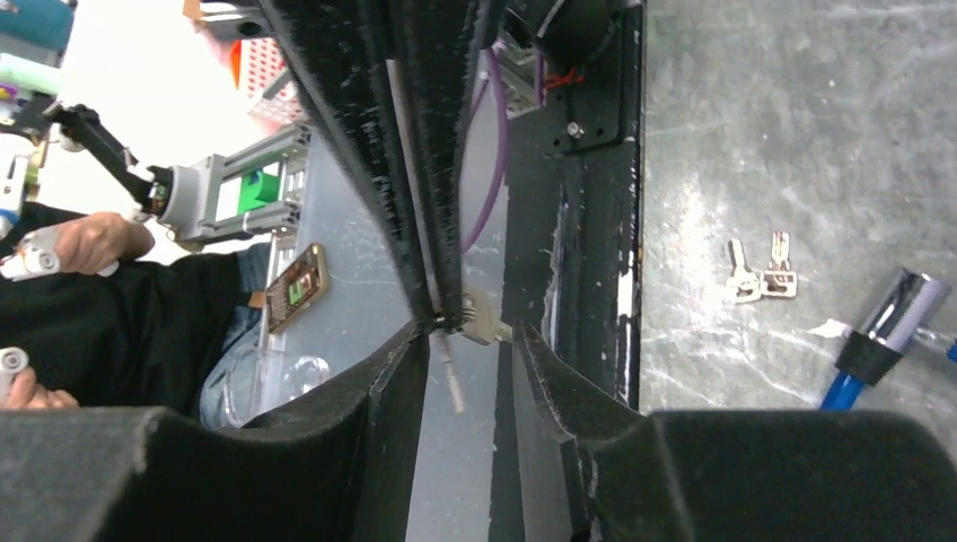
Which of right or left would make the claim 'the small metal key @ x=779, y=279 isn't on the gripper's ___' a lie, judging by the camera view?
Right.
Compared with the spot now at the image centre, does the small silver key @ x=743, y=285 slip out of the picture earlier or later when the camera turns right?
Later.
